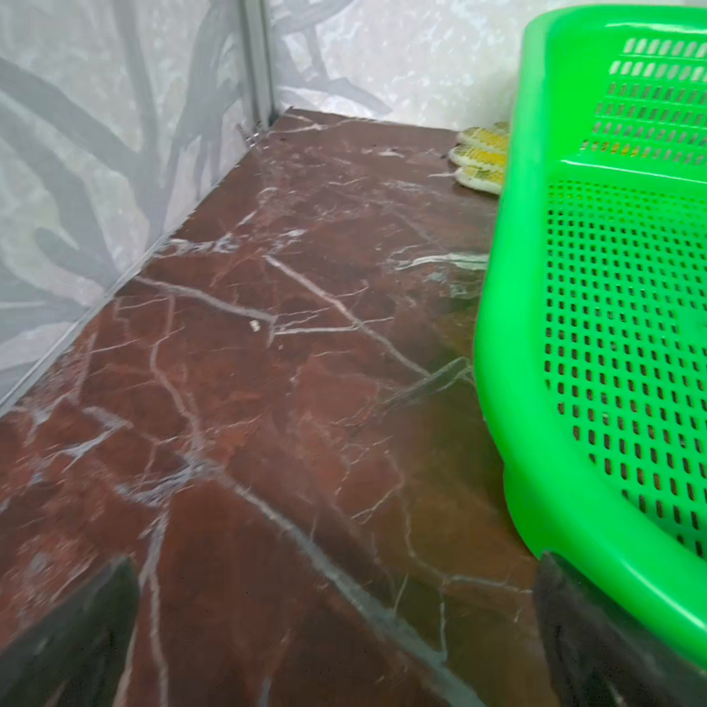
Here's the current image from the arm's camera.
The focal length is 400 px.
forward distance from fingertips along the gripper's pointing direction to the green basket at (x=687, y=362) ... 12.0 cm.
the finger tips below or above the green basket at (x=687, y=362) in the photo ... Below.
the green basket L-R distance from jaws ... 18.5 cm to the right.
